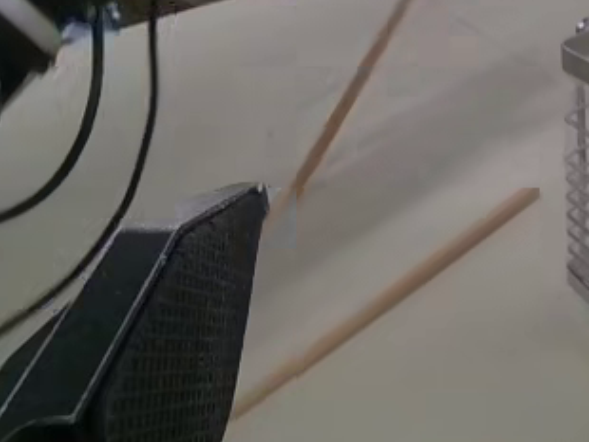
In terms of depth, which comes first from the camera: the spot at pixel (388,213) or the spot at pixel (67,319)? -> the spot at pixel (67,319)
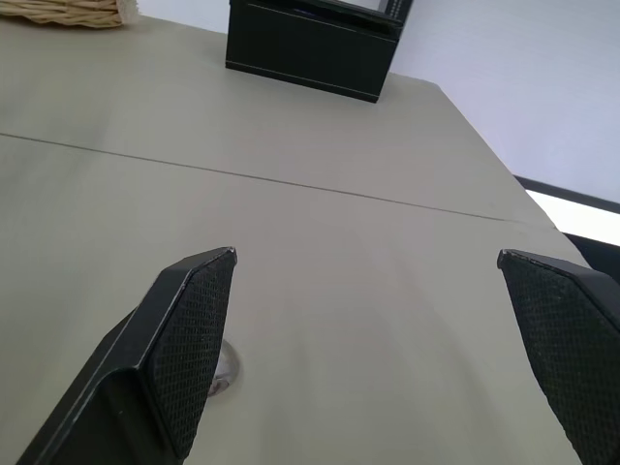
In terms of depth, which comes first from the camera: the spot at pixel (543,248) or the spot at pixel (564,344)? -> the spot at pixel (564,344)
